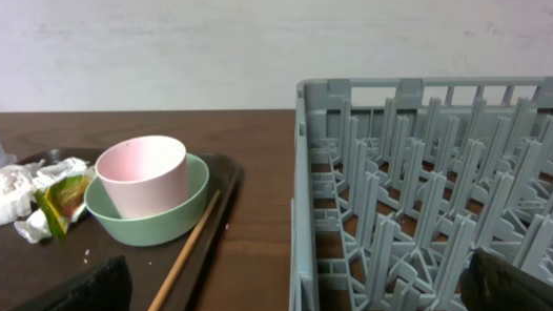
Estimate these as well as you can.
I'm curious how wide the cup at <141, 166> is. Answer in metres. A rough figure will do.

0.07 metres

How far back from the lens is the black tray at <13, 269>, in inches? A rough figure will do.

12 inches

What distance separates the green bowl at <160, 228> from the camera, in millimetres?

302 millimetres

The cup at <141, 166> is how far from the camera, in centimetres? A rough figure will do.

32 centimetres

